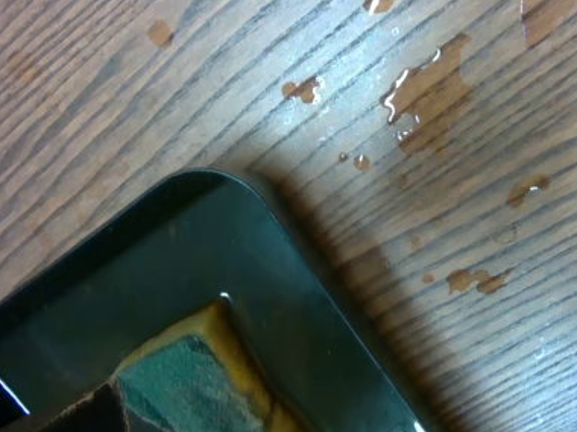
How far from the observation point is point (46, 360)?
0.25 metres

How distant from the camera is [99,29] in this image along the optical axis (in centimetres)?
20.9

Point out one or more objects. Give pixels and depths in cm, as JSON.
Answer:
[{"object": "black tray", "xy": [105, 319], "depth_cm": 23.9}]

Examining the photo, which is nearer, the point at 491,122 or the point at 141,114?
the point at 491,122

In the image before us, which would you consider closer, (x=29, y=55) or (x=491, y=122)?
(x=491, y=122)

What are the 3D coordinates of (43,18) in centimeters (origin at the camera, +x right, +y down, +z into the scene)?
(-9.7, -7.9, 21.3)

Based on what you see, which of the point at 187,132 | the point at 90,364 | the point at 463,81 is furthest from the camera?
the point at 90,364

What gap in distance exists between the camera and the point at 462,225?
0.631 feet

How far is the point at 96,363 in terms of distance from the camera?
0.25m

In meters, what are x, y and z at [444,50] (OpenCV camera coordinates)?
(0.058, -0.062, 0.179)

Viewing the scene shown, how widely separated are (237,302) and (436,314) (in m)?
0.09

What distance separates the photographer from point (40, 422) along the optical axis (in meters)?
0.08

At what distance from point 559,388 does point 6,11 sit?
0.918 ft

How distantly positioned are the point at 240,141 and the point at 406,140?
0.220 ft

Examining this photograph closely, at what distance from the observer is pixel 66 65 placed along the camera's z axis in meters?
0.22

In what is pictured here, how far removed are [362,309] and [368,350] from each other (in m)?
0.02

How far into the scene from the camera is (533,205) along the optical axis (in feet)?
0.60

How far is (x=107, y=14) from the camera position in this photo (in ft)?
0.68
